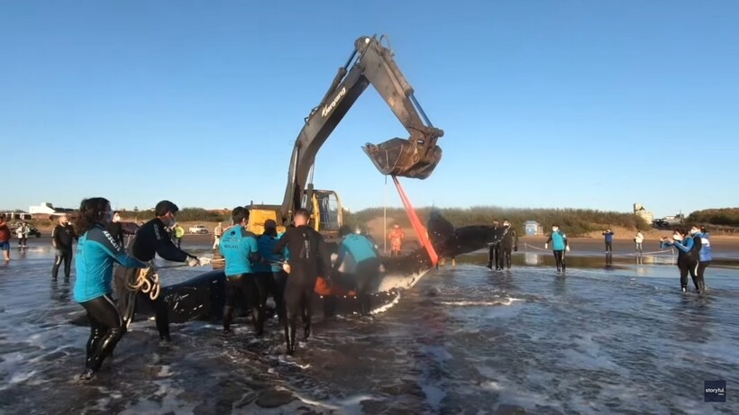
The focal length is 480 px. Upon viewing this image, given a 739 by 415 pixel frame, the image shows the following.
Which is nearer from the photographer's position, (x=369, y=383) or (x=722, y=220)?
(x=369, y=383)

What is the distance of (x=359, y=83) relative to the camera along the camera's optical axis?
1060cm

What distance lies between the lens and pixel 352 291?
902 centimetres

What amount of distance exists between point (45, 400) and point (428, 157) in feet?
21.0

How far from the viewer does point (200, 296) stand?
26.5 ft

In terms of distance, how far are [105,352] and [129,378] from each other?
37 centimetres

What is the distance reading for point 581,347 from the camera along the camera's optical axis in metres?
6.45

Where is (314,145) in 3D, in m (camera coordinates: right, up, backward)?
(-1.37, 1.54, -11.82)

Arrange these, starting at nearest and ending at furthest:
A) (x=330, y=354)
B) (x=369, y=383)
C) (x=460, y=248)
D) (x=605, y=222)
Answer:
(x=369, y=383)
(x=330, y=354)
(x=460, y=248)
(x=605, y=222)

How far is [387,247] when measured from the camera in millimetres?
14477

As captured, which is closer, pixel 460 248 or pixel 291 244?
pixel 291 244

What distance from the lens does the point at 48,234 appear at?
5112cm

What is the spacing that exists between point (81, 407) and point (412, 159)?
6.09 metres

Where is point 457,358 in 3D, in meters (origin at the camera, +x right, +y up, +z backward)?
(1.09, -1.88, -5.91)

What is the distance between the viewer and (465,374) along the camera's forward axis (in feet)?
17.5

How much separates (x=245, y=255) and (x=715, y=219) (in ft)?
257

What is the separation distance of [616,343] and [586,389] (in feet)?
7.39

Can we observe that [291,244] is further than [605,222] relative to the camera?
No

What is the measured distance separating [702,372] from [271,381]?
191 inches

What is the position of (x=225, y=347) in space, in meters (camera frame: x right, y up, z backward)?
(-1.94, -1.89, -6.45)

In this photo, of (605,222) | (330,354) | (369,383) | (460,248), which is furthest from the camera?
(605,222)

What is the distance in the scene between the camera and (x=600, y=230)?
53.9m

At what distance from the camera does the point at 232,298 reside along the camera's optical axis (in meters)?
7.08
